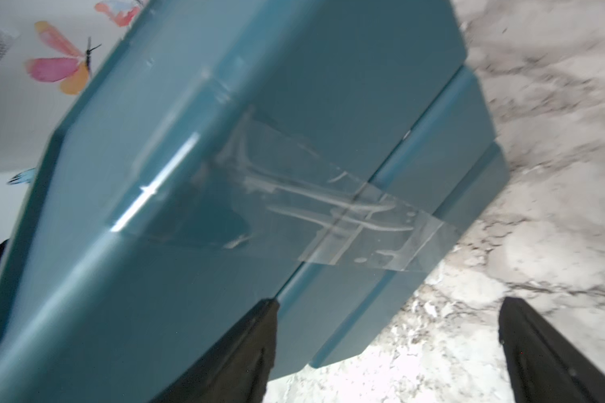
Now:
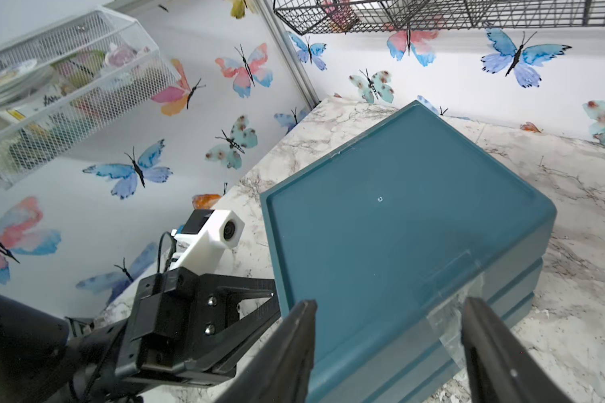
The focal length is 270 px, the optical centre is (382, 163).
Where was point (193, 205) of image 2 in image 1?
hidden
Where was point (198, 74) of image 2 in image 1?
[83, 33]
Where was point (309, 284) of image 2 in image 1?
[44, 241]
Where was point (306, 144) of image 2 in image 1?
hidden
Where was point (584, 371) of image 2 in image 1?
[598, 230]
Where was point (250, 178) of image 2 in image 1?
hidden
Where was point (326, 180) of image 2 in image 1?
[117, 75]
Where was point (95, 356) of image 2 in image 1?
moved
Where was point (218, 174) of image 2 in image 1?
hidden
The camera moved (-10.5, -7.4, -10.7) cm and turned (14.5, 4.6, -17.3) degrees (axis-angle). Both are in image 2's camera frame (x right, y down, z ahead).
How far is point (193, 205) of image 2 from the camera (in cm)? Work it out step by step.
Match in image 1: hidden, so can't triangulate
Estimated depth ≈ 71.2 cm
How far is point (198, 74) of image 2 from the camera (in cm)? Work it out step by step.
Match in image 1: (83, 33)
Lens distortion: small, but non-square pixels can throw off triangulation
Estimated depth ≈ 66.3 cm
